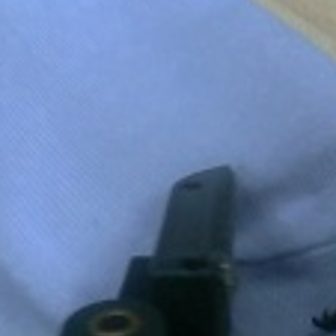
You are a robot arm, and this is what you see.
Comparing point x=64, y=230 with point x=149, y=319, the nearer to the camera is point x=149, y=319.
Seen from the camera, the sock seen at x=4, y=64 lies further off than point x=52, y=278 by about 2.1 cm.
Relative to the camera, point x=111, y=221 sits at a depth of 9.9 cm.
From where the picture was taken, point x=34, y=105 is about 11.1 cm away.
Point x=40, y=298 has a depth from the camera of 9.6 cm.
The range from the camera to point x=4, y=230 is 10.0 cm.
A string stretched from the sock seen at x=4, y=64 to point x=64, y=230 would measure 3.6 cm.
